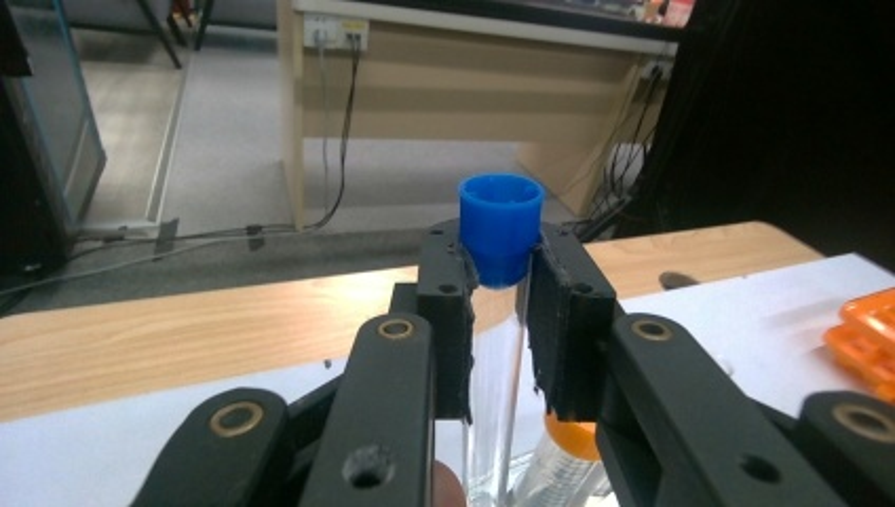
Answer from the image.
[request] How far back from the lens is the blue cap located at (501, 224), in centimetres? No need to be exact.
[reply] 9 cm.
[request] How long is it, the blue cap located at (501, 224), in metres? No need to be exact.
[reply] around 0.03 m
